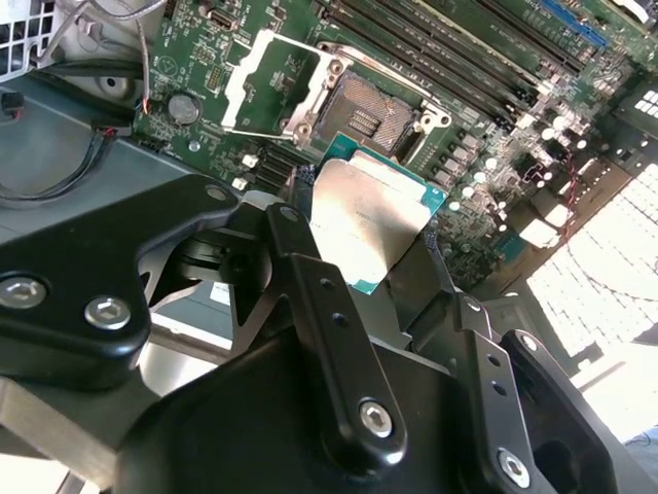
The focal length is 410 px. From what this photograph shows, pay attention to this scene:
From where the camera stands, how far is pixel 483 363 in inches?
3.54

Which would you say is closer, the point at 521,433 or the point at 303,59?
the point at 521,433

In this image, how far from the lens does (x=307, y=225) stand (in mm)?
113

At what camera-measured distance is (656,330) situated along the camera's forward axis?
210 mm

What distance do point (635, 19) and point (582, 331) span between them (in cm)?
17.1

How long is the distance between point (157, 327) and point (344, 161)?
0.391 ft

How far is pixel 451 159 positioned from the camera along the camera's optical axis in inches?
11.42

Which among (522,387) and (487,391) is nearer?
(487,391)

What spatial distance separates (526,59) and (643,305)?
6.35 inches

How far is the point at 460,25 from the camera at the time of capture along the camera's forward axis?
0.244m

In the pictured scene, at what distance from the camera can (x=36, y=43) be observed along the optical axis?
0.249m

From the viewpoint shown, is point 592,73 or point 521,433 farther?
point 592,73

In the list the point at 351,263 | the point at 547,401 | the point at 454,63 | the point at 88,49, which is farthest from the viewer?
the point at 88,49

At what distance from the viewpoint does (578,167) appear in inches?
11.13

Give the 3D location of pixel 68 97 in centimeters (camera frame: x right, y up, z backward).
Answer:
(-18.7, 10.6, -29.0)

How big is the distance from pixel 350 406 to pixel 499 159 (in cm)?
27.5

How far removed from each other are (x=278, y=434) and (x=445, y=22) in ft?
0.834

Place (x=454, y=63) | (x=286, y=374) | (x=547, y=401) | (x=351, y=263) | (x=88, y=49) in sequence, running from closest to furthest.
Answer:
(x=286, y=374) → (x=547, y=401) → (x=351, y=263) → (x=454, y=63) → (x=88, y=49)

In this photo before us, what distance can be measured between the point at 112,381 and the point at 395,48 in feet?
0.817

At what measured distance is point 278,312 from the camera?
91 millimetres

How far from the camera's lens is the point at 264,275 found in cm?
10.8

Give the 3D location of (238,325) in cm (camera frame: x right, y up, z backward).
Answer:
(-2.3, -2.1, -10.5)

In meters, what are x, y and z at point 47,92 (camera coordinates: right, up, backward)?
(-0.198, 0.108, -0.284)
